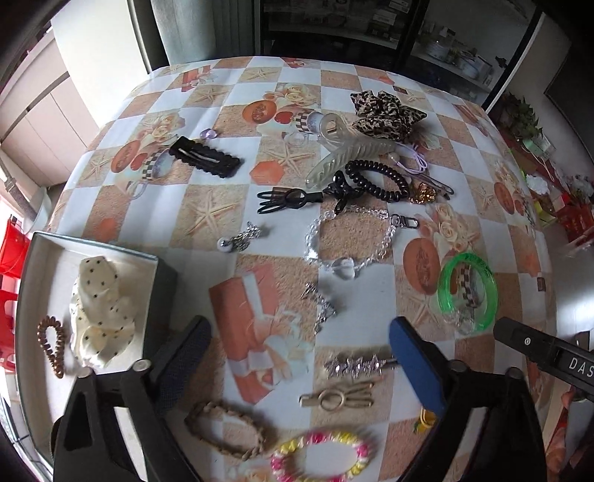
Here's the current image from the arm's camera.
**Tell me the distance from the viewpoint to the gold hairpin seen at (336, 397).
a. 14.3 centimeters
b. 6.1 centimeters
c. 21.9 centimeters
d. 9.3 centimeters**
a. 14.3 centimeters

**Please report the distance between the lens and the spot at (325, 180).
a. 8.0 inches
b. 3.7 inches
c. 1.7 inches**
a. 8.0 inches

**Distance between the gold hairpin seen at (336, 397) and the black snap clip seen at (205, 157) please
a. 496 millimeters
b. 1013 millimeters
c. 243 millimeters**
c. 243 millimeters

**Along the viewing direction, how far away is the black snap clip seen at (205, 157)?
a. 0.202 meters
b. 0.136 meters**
a. 0.202 meters

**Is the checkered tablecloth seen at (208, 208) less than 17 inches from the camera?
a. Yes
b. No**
a. Yes

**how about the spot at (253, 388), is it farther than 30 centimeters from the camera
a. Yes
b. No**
b. No

